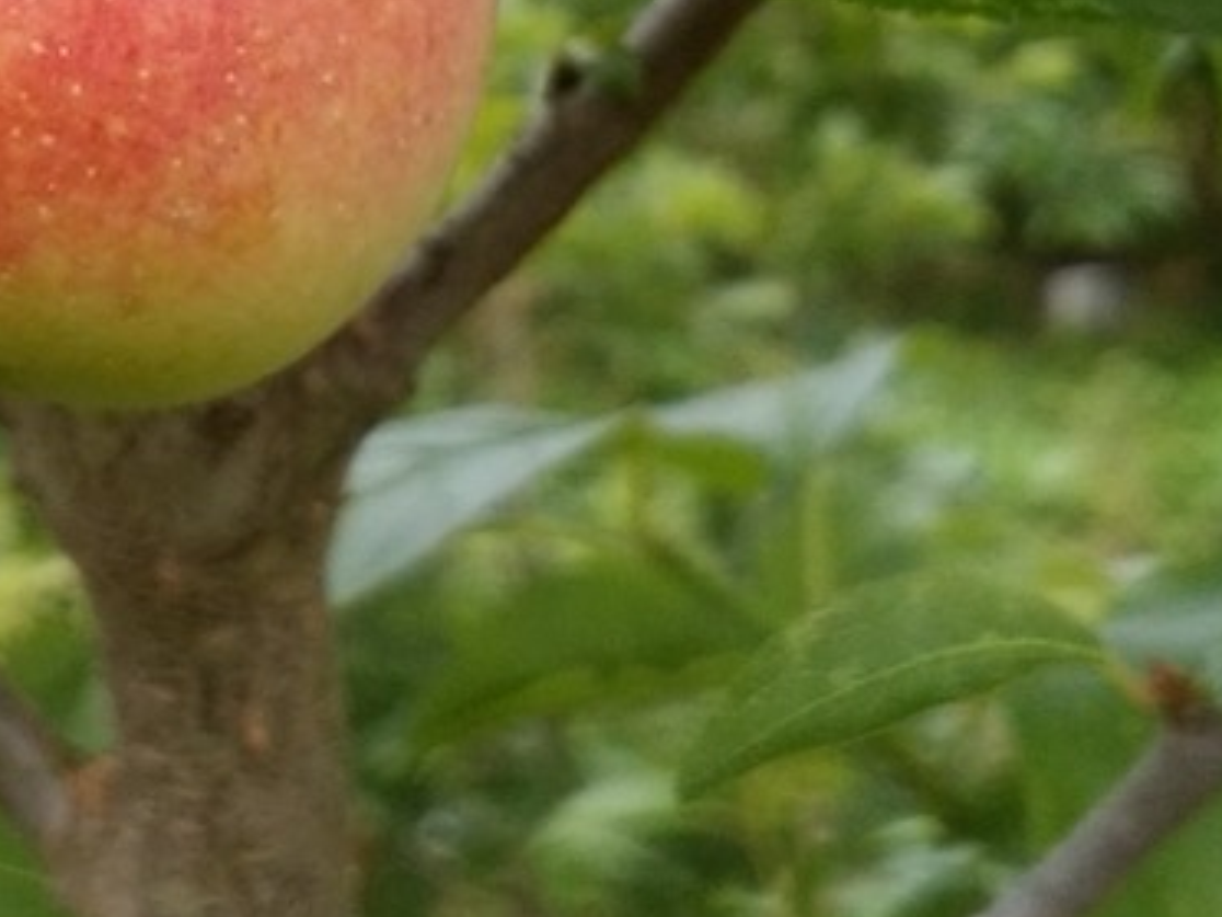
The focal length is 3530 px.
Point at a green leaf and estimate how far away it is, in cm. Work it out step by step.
Pixel: (533, 445)
Endpoints: (343, 514), (888, 366)
Apparent span = sqrt((888 - 343)**2 + (514 - 366)**2) = 565 px
True span ~ 6.7 cm
Depth = focal length * true span / apparent span = 3530 * 6.7 / 565 = 41.9 cm
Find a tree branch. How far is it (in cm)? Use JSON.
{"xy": [704, 1], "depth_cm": 31.8}
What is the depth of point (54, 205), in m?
0.267
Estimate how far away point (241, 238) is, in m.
0.270
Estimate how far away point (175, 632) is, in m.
0.310
